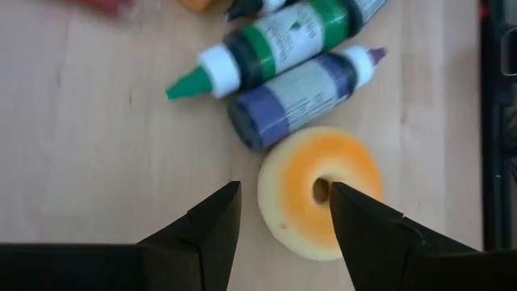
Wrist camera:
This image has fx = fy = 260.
(1) Quick check: is the purple bottle located at (273, 109) too wide for fingers that open to 5 cm? (Y/N)
Solution: N.
(2) Which direction in the image, down or up, should the purple bottle located at (273, 109) be moved toward the donut located at (320, 158)?
Solution: Down.
